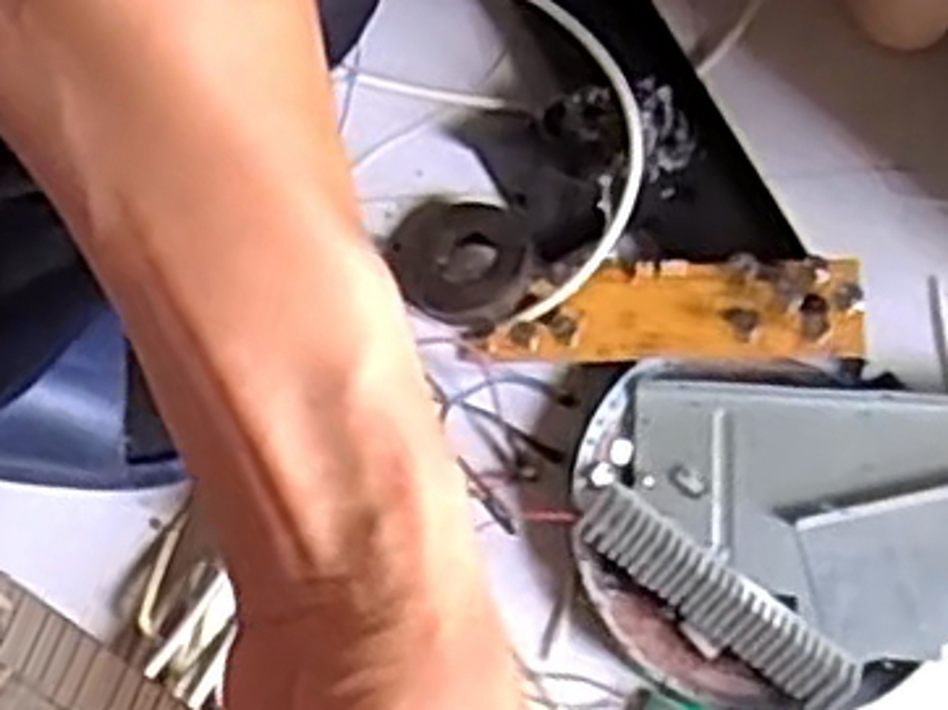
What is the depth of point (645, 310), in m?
0.790
